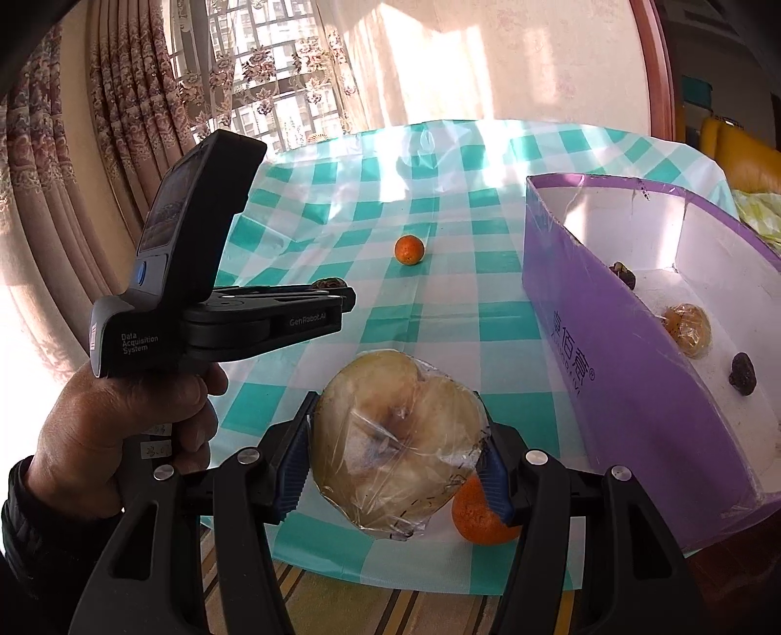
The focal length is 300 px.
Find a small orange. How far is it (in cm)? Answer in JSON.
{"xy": [408, 250], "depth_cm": 36.2}
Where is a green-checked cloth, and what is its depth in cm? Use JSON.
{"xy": [329, 210], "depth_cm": 58.8}
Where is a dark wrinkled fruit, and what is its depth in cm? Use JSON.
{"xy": [619, 267], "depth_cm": 25.3}
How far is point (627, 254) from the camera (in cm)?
27.5
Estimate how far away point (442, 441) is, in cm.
8.6
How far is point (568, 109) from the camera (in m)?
0.59
